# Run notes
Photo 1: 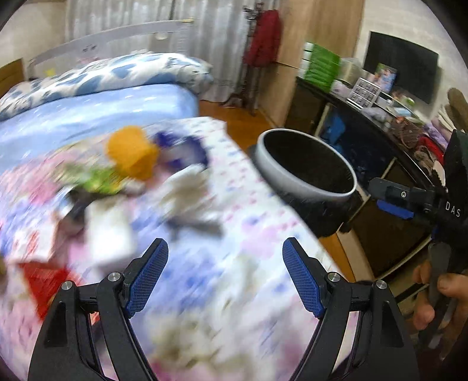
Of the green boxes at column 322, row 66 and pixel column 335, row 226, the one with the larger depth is the green boxes at column 322, row 66.
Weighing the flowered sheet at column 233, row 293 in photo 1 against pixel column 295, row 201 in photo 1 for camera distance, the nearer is the flowered sheet at column 233, row 293 in photo 1.
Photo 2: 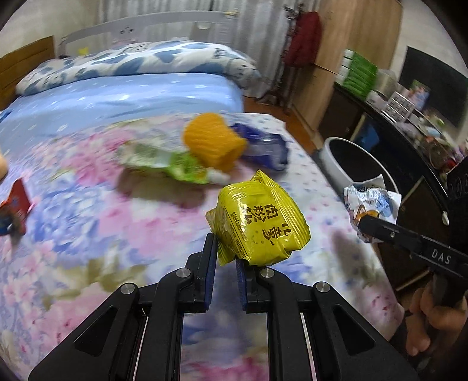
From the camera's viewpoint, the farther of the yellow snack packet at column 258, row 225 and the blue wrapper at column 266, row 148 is the blue wrapper.
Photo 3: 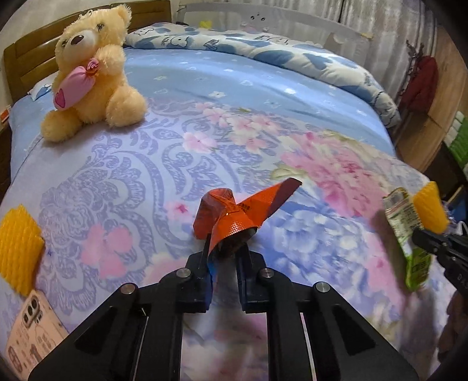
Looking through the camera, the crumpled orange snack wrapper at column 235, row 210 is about 3.3 inches away.
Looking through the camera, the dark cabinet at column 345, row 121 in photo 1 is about 34.6 inches away.
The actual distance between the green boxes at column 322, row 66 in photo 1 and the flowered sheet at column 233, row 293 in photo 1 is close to 63.7 inches.
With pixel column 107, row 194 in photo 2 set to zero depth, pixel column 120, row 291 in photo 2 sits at -5.1 inches.
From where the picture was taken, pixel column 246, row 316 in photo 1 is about 5.5 inches away.
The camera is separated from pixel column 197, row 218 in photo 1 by 7.3 inches.
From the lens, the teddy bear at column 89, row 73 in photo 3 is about 5.4 inches away.
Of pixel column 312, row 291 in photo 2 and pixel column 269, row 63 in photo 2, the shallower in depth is pixel column 312, row 291 in photo 2.
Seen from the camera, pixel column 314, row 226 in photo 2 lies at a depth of 8.4 inches.
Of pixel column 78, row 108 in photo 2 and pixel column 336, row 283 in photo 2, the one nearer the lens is pixel column 336, row 283 in photo 2.
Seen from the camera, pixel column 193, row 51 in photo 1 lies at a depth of 64.5 inches.
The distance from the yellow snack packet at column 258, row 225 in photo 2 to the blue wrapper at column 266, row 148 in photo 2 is 6.7 inches.
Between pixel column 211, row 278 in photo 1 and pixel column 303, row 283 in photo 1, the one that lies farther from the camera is pixel column 211, row 278 in photo 1.
